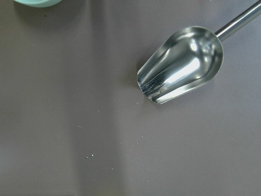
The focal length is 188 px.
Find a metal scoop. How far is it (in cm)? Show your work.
Position in the image: (181, 63)
Edges: (191, 26), (215, 74)
Apparent size = sqrt((215 - 191)^2 + (74 - 26)^2) = 54 px
Actual size ≈ 8.7 cm
Depth = focal length * actual size / apparent size = 188 * 8.7 / 54 = 30.3 cm
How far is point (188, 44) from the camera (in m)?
0.315
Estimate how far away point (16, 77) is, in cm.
35.8
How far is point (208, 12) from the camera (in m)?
0.337
